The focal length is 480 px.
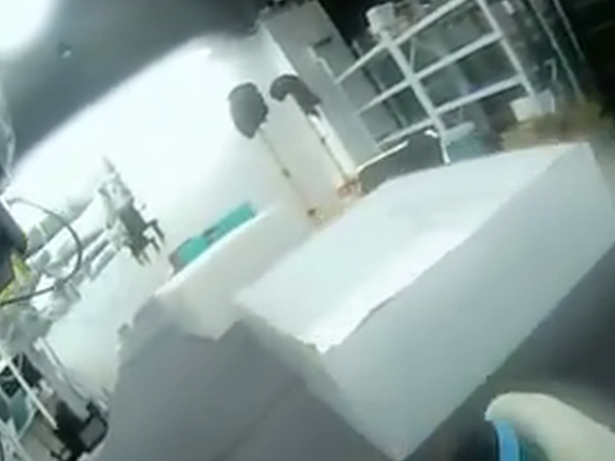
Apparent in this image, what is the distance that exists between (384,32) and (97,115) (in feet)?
9.015

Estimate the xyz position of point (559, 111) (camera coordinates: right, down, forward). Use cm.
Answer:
(164.7, -88.9, 286.4)

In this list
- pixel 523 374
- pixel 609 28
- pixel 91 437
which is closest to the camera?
pixel 523 374

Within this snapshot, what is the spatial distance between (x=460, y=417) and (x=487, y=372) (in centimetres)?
4.2

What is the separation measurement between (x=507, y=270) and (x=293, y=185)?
4.427 metres

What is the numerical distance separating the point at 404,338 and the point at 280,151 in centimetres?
451.5

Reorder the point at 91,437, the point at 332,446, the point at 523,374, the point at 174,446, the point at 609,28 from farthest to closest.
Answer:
the point at 609,28 → the point at 91,437 → the point at 174,446 → the point at 332,446 → the point at 523,374

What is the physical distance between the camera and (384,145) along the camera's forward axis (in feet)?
16.154

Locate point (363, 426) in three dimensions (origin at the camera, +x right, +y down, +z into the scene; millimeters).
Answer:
(36, 136, 311)

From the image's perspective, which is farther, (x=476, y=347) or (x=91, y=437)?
(x=91, y=437)

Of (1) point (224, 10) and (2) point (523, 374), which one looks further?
(1) point (224, 10)

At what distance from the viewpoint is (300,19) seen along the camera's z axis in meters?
4.945

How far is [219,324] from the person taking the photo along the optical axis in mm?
972

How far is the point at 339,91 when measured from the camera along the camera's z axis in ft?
16.232

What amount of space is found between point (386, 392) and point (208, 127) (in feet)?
14.891

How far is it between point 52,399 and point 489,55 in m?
4.368

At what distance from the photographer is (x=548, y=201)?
0.337m

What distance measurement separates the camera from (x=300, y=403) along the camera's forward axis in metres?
0.473

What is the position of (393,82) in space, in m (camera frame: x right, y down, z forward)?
(0.771, -1.492, 4.534)

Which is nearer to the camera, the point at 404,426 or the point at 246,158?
the point at 404,426

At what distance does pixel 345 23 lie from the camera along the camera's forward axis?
5094mm

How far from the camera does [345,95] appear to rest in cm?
495.6

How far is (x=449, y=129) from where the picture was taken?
4008 millimetres
